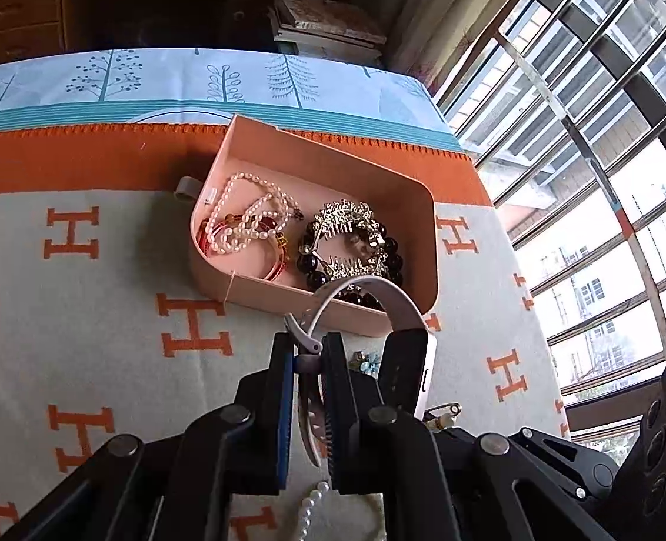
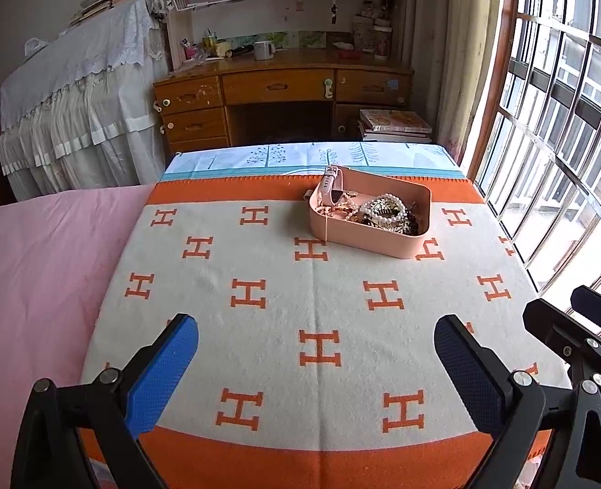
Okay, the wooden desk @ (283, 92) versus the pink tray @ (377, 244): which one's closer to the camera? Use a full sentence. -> Comparing the wooden desk @ (283, 92) with the pink tray @ (377, 244), the nearer to the camera is the pink tray.
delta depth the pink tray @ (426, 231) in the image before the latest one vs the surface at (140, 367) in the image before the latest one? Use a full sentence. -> Along the optical axis, the pink tray @ (426, 231) in the image before the latest one lies beyond the surface at (140, 367) in the image before the latest one by 8.8 centimeters.
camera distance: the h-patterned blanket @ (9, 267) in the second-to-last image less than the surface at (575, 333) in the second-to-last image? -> yes
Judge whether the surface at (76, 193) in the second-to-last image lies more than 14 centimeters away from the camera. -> yes
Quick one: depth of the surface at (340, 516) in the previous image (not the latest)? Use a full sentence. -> Seen from the camera, the surface at (340, 516) in the previous image (not the latest) lies at a depth of 20.6 centimeters.
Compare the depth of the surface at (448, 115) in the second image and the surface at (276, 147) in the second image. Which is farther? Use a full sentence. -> Comparing the surface at (448, 115) in the second image with the surface at (276, 147) in the second image, the object at greater depth is the surface at (448, 115) in the second image.
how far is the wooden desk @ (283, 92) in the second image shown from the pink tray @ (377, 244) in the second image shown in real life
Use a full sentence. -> The 3D distance between the pink tray @ (377, 244) in the second image shown and the wooden desk @ (283, 92) in the second image shown comes to 98.2 centimeters.
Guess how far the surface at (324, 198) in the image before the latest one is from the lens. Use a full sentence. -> Along the camera's viewing axis, the surface at (324, 198) in the image before the latest one is 30.8 centimeters out.
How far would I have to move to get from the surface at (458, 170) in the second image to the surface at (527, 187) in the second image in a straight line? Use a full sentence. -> The estimated distance from the surface at (527, 187) in the second image to the surface at (458, 170) in the second image is 51.7 centimeters.
